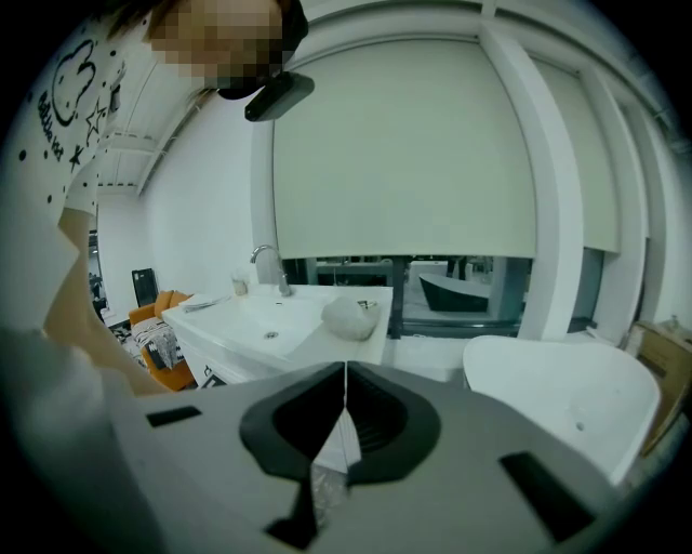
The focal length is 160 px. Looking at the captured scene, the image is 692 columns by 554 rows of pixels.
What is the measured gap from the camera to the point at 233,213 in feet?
2.81

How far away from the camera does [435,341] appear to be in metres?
0.89

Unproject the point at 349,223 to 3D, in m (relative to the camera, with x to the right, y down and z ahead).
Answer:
(0.002, -0.294, 0.847)

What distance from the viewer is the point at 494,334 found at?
32.23 inches

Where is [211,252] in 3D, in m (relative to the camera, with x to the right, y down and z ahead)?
(-1.018, -0.189, 0.986)

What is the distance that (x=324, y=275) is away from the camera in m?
1.58

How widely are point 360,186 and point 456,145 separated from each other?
0.55 metres

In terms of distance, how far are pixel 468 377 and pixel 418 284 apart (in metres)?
1.31

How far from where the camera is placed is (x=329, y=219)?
2.876ft

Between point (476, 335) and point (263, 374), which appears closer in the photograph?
point (263, 374)

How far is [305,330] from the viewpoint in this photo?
671 mm

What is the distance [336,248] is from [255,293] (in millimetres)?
540

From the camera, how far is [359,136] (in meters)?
0.72

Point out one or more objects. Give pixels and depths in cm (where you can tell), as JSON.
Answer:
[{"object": "washbasin counter", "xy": [269, 325], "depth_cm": 73.6}, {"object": "white tub", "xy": [562, 391]}]

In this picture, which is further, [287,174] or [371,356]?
[287,174]

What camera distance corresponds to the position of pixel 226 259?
3.093ft

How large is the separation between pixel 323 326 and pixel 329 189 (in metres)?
0.73

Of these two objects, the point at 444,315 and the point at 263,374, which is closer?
the point at 263,374
